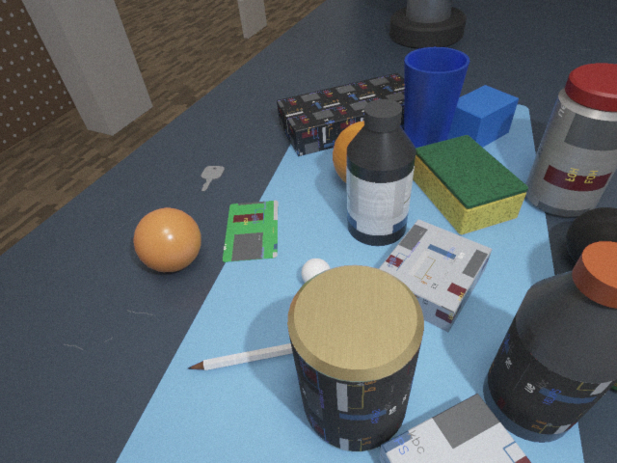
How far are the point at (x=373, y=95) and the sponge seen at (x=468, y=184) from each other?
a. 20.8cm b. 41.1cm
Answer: a. 20.8cm
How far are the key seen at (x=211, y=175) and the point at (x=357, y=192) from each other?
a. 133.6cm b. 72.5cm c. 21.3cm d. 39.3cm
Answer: c. 21.3cm
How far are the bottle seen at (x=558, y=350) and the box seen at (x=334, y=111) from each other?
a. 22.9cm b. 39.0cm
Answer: b. 39.0cm
